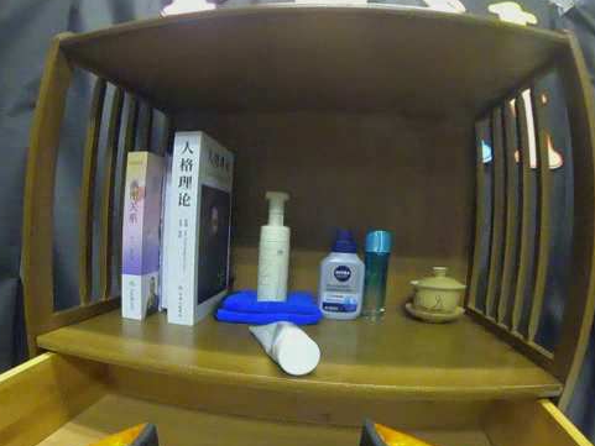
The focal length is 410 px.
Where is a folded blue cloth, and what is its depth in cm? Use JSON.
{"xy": [270, 308], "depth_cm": 51.7}
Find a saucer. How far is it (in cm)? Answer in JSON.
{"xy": [436, 318], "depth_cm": 52.8}
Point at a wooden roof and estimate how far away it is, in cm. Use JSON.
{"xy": [321, 52], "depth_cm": 40.6}
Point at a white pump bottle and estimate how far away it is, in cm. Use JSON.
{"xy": [273, 246], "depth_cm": 56.6}
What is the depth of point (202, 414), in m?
0.45
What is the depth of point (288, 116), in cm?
65.3
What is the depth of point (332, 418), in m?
0.45
